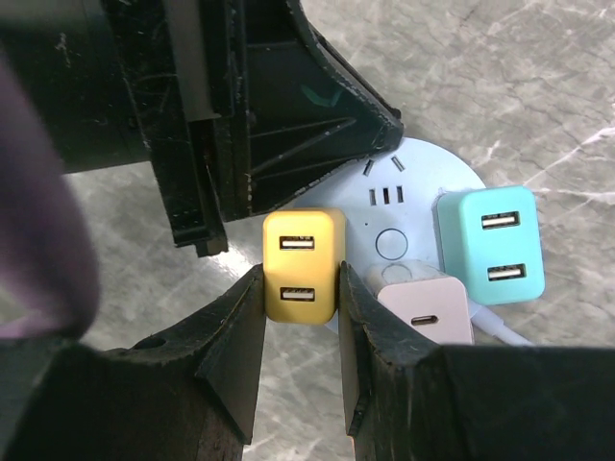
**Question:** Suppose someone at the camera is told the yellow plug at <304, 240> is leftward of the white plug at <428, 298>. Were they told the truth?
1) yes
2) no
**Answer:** 1

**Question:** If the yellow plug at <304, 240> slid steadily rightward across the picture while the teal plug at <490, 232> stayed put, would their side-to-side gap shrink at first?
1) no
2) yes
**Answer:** 2

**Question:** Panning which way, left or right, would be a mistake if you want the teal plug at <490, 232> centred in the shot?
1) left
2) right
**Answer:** 1

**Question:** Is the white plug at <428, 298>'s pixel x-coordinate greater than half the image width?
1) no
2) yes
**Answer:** 2

